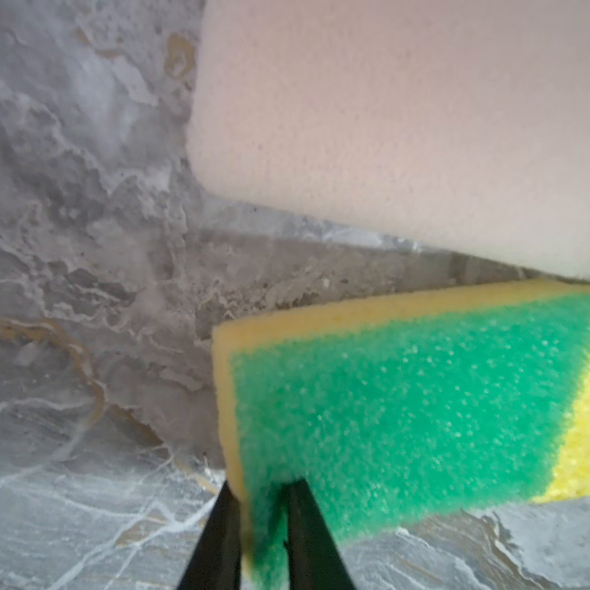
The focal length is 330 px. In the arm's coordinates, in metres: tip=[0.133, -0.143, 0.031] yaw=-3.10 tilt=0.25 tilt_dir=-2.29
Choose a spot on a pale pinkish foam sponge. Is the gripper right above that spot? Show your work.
Pale pinkish foam sponge: pixel (440, 128)
Spot straight below the gripper: (265, 489)
Gap right in the picture: about 0.040 m
Gap up in the picture: about 0.088 m
Picture right, in the arm's axes = (cos(yaw), sin(yaw)) = (cos(-3.10), sin(-3.10)) = (-0.999, -0.042)
Picture up, in the arm's axes = (-sin(yaw), cos(yaw)) = (0.042, -0.999)
Move = gap right * picture right + gap up * picture up = 0.040 * (-0.999, -0.042) + 0.088 * (0.042, -0.999) = (-0.036, -0.090) m
Goal = tip + move = (0.133, -0.143) + (-0.036, -0.090) = (0.097, -0.233) m
Distance to move = sqrt((-0.036)^2 + (-0.090)^2) = 0.097 m
Lined up (within 0.02 m)? 0.097 >= 0.02, so no
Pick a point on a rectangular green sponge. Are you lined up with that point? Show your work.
Rectangular green sponge: pixel (405, 419)
Spot straight below the gripper: (265, 489)
Gap right in the picture: about 0.042 m
Gap up in the picture: about 0.016 m
Picture right, in the arm's axes = (cos(yaw), sin(yaw)) = (cos(-3.10), sin(-3.10)) = (-0.999, -0.042)
Picture up, in the arm's axes = (-sin(yaw), cos(yaw)) = (0.042, -0.999)
Move = gap right * picture right + gap up * picture up = 0.042 * (-0.999, -0.042) + 0.016 * (0.042, -0.999) = (-0.041, -0.018) m
Goal = tip + move = (0.133, -0.143) + (-0.041, -0.018) = (0.092, -0.161) m
Distance to move = sqrt((-0.041)^2 + (-0.018)^2) = 0.045 m
Lined up (within 0.02 m)? 0.045 >= 0.02, so no
